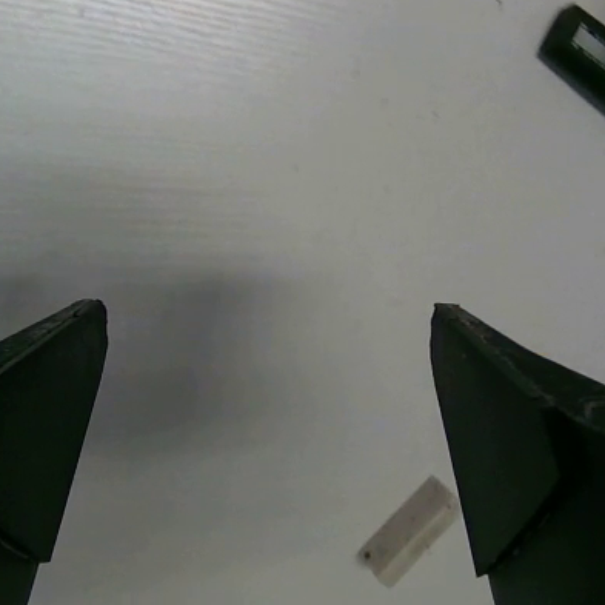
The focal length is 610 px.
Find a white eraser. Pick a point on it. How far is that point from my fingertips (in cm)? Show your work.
Where the fingertips would meet: pixel (265, 315), depth ≈ 14.9 cm
White eraser: pixel (430, 511), depth ≈ 29.2 cm
Ahead = object depth − fingertip depth = 29.2 − 14.9 = 14.3 cm
Right of the fingertips ≈ 7.5 cm
Down from the fingertips ≈ 11.2 cm
Total distance = √(ahead² + right² + down²) = √(14.3² + 7.5² + 11.2²) = 19.7 cm
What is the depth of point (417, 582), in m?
0.322
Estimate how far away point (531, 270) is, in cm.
29.3
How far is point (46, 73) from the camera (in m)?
0.204
